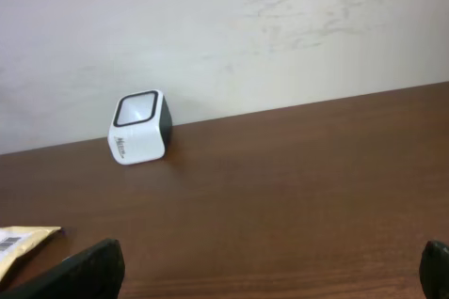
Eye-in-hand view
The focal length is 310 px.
Determine the left-right offset of the packet from the fingertips. [millimeters] Reply in plain English.
About 304 millimeters to the left.
How deep is the packet relative to the fingertips, in the gripper's pointing direction, in millimeters? Reply in plain English.
Still 188 millimeters.
